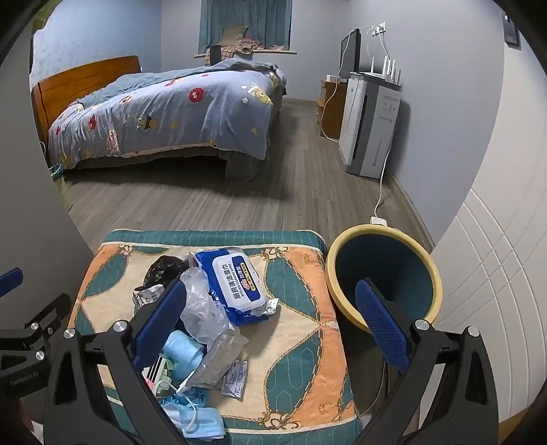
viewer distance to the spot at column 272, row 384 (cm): 22.8
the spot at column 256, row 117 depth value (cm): 80.1
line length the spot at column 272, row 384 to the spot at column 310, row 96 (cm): 353.8
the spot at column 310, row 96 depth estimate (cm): 287.6
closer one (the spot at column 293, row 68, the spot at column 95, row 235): spot at column 95, row 235
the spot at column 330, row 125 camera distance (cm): 160.6
